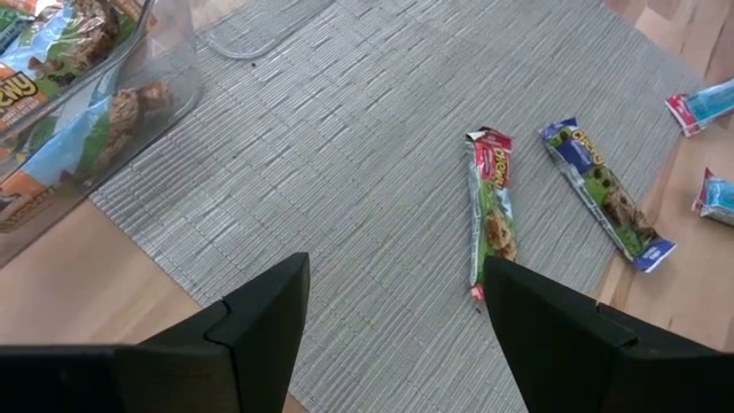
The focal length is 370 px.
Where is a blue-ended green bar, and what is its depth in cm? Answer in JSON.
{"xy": [602, 189], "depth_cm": 31.8}
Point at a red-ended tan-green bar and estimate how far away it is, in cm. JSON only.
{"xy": [493, 207], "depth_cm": 28.9}
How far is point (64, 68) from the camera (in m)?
0.235
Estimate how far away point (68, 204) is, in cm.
24.2
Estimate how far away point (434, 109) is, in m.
0.330
